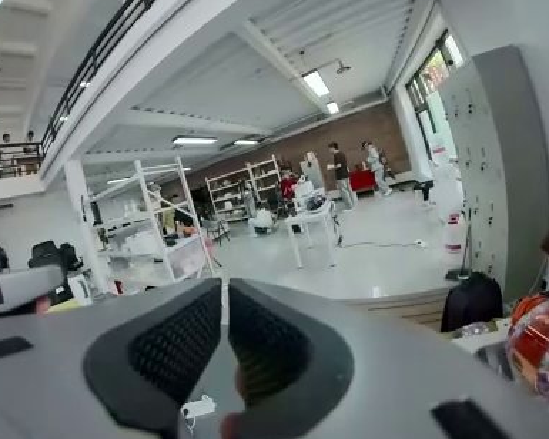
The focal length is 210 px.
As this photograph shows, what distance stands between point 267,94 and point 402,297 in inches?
141.04

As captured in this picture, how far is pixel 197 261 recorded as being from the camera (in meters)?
2.497

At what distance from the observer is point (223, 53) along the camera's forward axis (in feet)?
6.085

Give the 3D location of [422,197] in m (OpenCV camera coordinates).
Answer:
(2.837, -0.310, 3.868)

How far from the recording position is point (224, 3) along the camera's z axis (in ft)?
3.124

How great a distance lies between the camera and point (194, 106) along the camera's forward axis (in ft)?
9.677

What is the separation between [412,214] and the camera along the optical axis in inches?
147.25

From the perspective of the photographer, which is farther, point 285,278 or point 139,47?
point 285,278

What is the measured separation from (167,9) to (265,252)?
398.5cm

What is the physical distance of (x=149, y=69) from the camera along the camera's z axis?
1.322 m

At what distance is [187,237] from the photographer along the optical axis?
93.73 inches

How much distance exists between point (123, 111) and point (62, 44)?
124.40 inches

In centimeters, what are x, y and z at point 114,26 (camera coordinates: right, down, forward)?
(-200.4, -247.7, 156.8)

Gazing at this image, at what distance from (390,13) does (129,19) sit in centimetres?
324.8

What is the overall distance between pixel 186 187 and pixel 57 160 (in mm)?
2927

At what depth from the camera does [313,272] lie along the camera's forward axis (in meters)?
3.024

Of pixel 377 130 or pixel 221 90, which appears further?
pixel 377 130

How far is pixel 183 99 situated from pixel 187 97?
2.68 inches

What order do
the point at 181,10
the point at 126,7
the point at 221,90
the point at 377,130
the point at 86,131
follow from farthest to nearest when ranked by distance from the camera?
the point at 377,130 > the point at 221,90 > the point at 86,131 > the point at 126,7 > the point at 181,10

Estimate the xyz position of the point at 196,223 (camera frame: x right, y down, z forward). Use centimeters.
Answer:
(-90.7, 6.1, 241.4)

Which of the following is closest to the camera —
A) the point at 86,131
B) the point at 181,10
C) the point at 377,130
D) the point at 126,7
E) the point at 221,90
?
the point at 181,10

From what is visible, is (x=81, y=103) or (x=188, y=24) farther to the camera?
(x=81, y=103)

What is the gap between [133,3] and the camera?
136.3 centimetres
